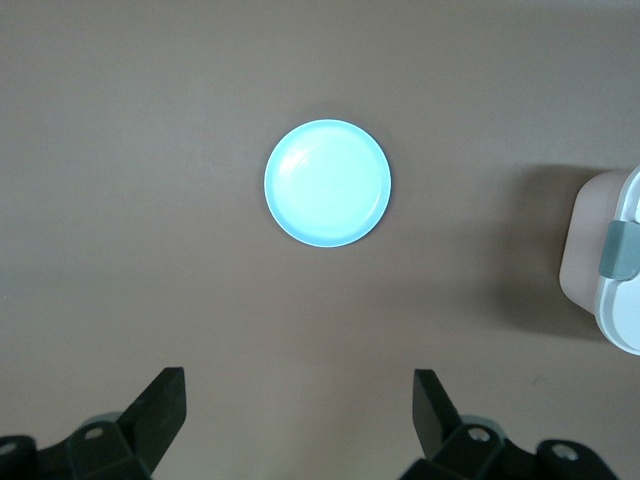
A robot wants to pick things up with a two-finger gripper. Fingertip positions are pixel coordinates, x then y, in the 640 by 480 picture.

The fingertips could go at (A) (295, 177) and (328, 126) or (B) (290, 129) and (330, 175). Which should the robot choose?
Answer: B

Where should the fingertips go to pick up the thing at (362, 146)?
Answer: [[304, 121], [318, 181]]

